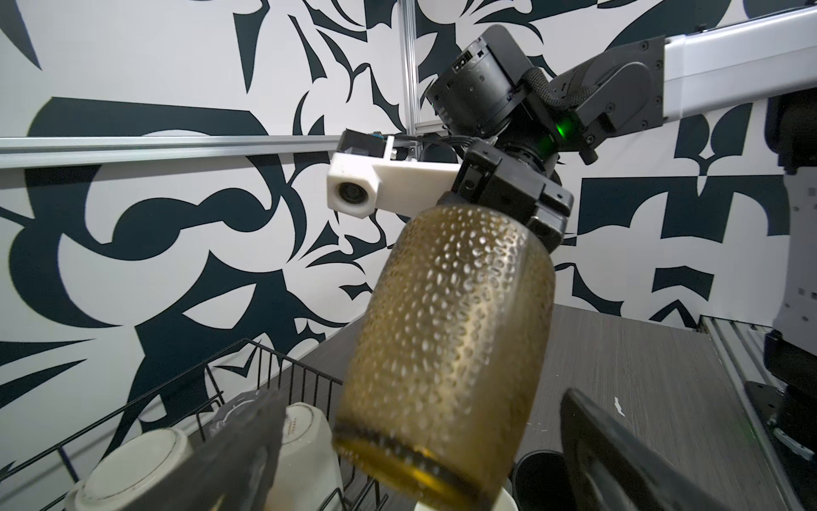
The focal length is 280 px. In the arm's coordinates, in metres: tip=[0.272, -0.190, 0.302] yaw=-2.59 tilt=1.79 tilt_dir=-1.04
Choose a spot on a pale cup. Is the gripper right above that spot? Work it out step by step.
Pale cup: pixel (305, 439)
Going straight down, the gripper lands at: (416, 407)
Offset right in the image ≈ -0.118 m
Offset up in the image ≈ 0.136 m (measured in the arm's xy plane; from this camera angle, the point appears below the landing spot)
Image right, in the arm's axes = (cos(yaw), sin(yaw)) = (cos(-2.59), sin(-2.59)) = (-0.852, -0.524)
Image up, in the arm's axes = (-sin(yaw), cos(yaw)) = (0.524, -0.852)
Move = offset right · image right + offset up · image up = -0.118 · (-0.852, -0.524) + 0.136 · (0.524, -0.852) = (0.172, -0.054) m
New position = tip + move = (0.272, -0.190) + (0.172, -0.054) = (0.444, -0.244) m
Distance to move = √(0.172² + (-0.054)²) = 0.180 m
Lined up (within 0.02 m)? 0.180 ≥ 0.02, so no
